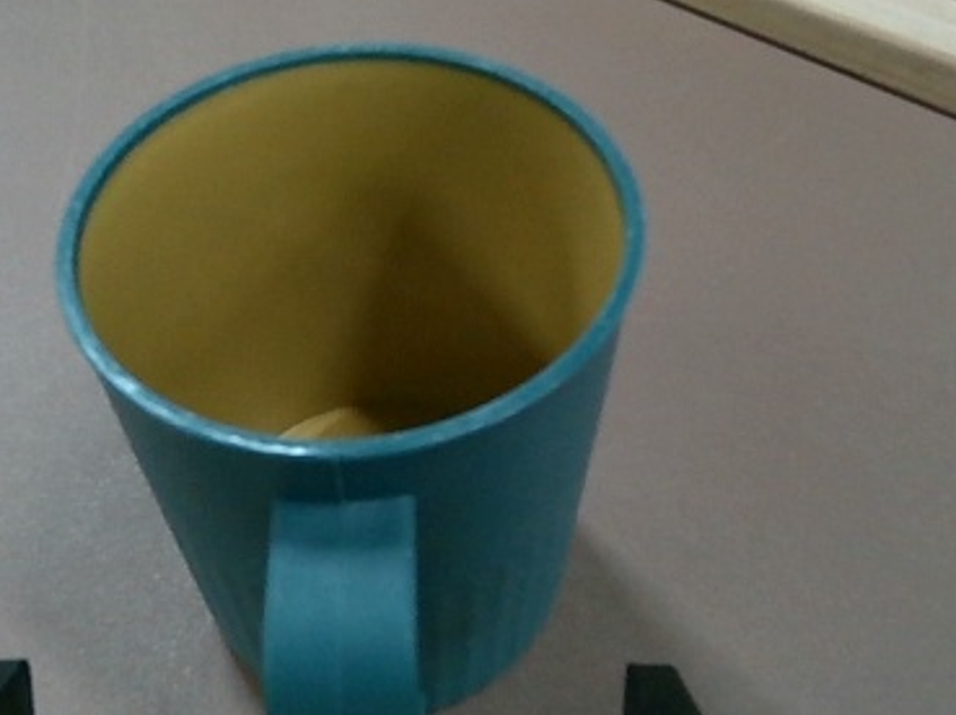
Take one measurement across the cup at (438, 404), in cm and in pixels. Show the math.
Actual span ≈ 7.2 cm
Opposite edges: (172, 532), (623, 317)
Apparent span = √((623 − 172)² + (532 − 317)²) = 500 px
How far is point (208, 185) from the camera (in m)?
0.168
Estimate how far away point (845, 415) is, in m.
0.233
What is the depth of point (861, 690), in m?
0.191
